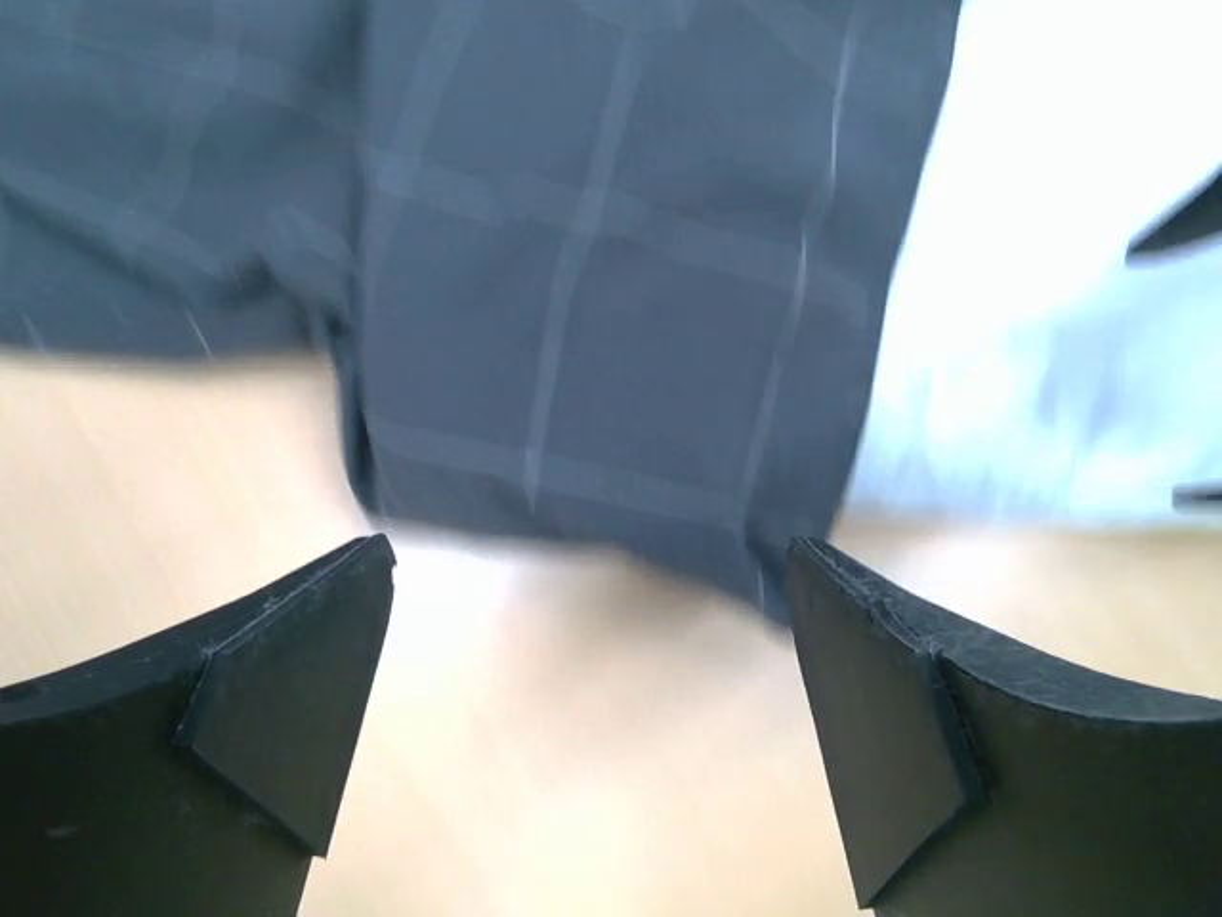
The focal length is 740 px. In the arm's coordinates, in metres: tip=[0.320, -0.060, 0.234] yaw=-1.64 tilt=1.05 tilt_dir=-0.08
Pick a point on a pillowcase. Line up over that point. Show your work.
Pillowcase: pixel (611, 287)
Going straight down, the gripper lands at: (598, 569)
Gap right in the image ≈ 0.008 m
Gap up in the image ≈ 0.122 m
Image right, in the arm's axes = (cos(yaw), sin(yaw)) = (cos(-1.64), sin(-1.64)) = (-0.069, -0.998)
Image up, in the arm's axes = (-sin(yaw), cos(yaw)) = (0.998, -0.069)
Move = gap right × image right + gap up × image up = 0.008 × (-0.069, -0.998) + 0.122 × (0.998, -0.069) = (0.121, -0.016) m
Target = tip + move = (0.320, -0.060) + (0.121, -0.016) = (0.441, -0.076) m
Length of the move = √(0.121² + (-0.016)²) = 0.122 m
Lined up before the move (within 0.02 m)? 0.122 ≥ 0.02, so no
